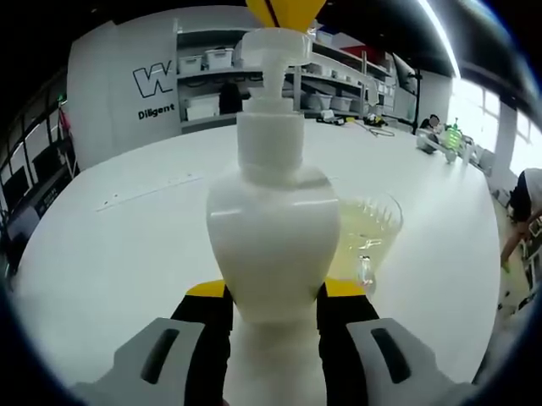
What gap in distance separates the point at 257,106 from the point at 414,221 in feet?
1.032

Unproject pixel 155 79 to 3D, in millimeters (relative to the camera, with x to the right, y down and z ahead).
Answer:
(-1556, -1615, 1493)

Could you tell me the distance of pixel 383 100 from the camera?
280.9 centimetres

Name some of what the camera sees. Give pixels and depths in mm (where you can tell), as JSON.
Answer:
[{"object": "pump", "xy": [275, 46]}, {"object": "white bottle", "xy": [273, 224], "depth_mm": 68}]

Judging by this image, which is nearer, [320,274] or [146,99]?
[320,274]

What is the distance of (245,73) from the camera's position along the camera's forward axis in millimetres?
1771

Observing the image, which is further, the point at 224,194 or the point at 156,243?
the point at 156,243

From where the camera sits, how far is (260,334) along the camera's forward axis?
0.406 feet

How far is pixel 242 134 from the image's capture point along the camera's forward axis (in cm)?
6.9

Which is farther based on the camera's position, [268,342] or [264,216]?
[268,342]

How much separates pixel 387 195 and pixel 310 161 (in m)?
0.213

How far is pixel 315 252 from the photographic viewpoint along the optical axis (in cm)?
7.5

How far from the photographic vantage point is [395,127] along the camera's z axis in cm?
137.8

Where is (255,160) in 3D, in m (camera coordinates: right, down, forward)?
(-0.008, -0.018, 0.071)

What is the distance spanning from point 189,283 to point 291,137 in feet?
0.578

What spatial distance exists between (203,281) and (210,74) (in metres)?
2.078

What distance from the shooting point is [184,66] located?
132.3cm

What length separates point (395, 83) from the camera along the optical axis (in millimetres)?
2684
